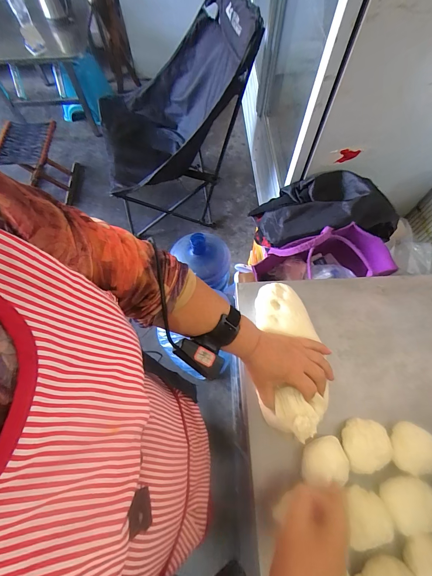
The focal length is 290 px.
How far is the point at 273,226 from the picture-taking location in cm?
91.4

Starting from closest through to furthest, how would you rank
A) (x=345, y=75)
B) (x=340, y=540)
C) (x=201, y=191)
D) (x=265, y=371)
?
(x=340, y=540), (x=265, y=371), (x=345, y=75), (x=201, y=191)

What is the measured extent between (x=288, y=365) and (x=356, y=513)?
0.695 ft

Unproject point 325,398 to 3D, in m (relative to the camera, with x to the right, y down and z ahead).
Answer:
(0.168, 0.171, 0.443)

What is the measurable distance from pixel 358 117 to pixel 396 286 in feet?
1.86

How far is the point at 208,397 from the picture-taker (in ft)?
4.12

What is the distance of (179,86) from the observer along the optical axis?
1.25 m

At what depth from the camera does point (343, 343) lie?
514mm

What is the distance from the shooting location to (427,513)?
0.38 m

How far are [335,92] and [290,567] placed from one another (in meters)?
0.97

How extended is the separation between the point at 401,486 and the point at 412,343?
0.23 m

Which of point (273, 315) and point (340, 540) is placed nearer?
point (340, 540)

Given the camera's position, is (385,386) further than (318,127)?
No

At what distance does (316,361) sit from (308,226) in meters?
0.53

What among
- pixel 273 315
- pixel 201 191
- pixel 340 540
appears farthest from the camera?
pixel 201 191

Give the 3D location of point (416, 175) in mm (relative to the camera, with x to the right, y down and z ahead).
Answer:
(709, -396, 1019)

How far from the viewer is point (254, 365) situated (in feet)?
1.36

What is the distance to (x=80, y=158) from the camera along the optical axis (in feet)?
5.81

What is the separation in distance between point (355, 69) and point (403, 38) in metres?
0.10

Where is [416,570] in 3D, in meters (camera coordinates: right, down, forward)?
(0.250, 0.351, 0.359)

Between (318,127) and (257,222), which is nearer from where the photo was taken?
(318,127)

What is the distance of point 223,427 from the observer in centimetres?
118.3

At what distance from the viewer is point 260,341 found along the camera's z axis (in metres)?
0.43
